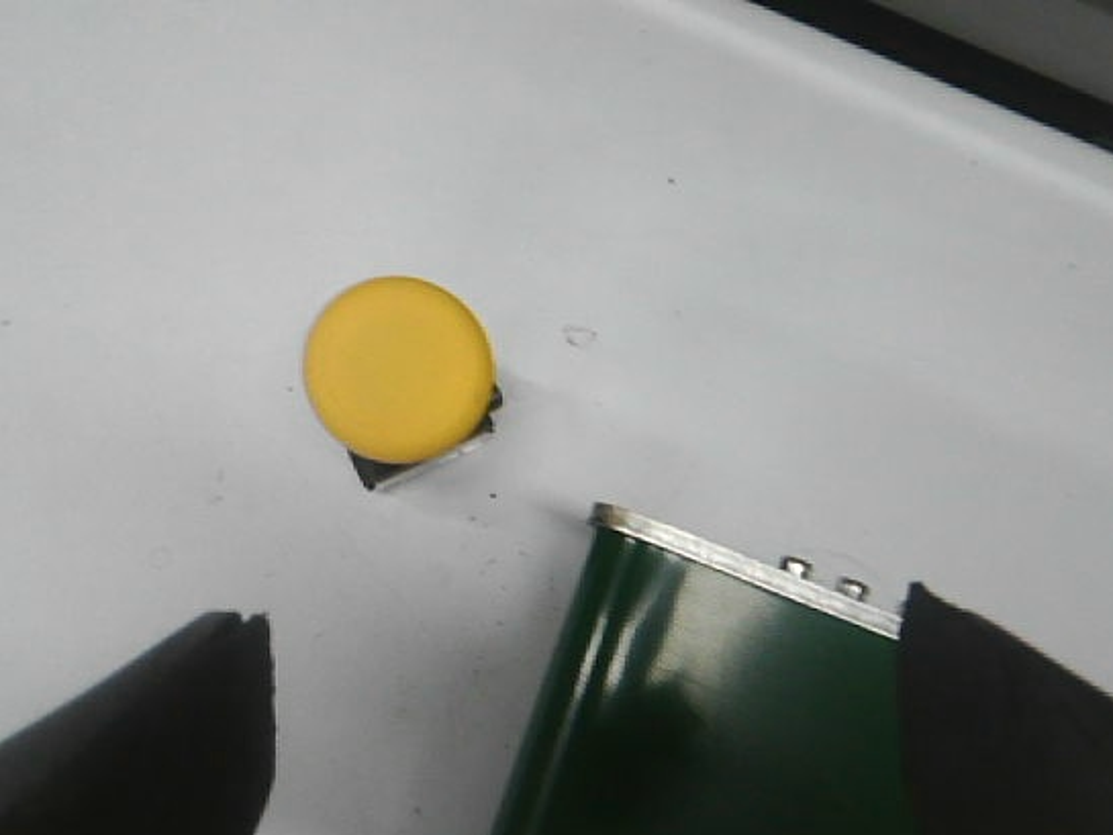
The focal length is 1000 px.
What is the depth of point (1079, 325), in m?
0.31
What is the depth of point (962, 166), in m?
0.31
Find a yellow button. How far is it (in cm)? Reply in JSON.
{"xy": [397, 352], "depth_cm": 20.4}
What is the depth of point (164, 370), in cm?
26.9
